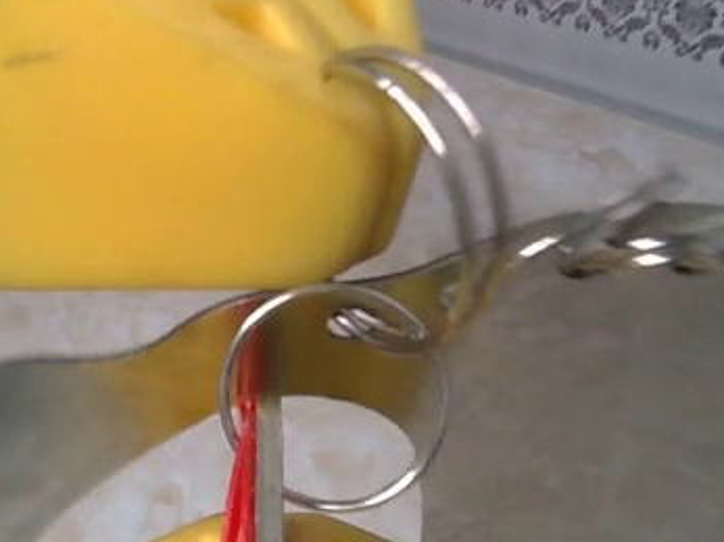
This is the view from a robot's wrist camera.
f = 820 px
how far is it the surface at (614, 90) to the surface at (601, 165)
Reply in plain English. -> They're about 12.1 centimeters apart.
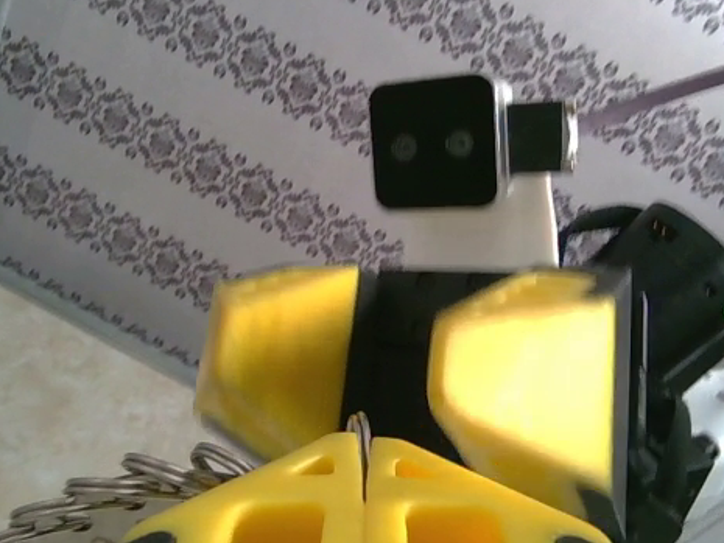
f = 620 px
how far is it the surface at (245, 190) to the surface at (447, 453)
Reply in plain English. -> They're about 56.4 centimeters apart.
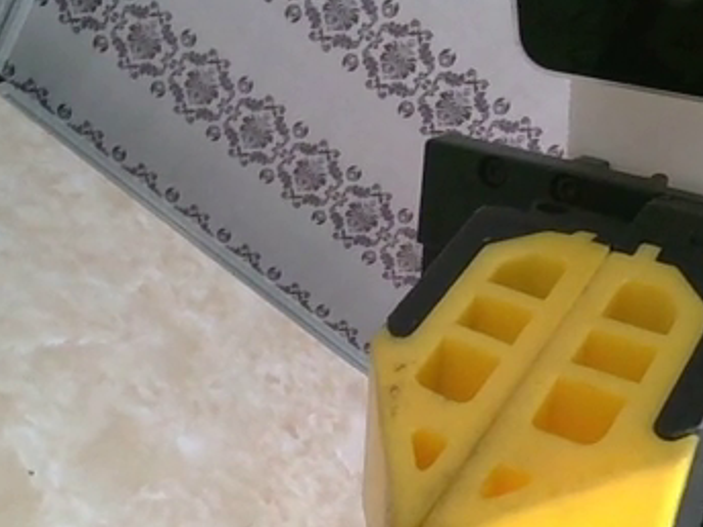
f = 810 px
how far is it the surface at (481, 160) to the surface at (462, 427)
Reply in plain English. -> They're about 7.2 centimeters apart.
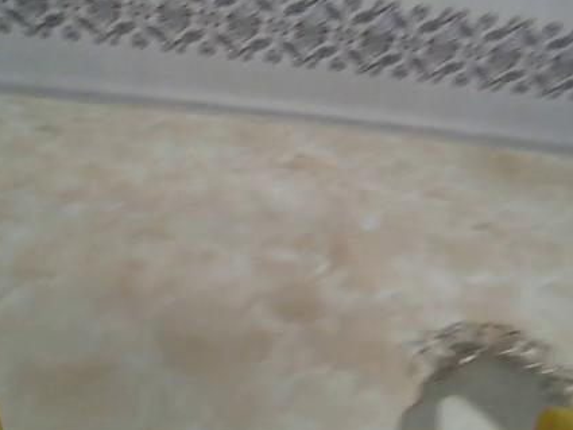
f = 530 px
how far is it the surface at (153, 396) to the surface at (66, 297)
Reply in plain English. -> They're about 8.8 centimeters apart.
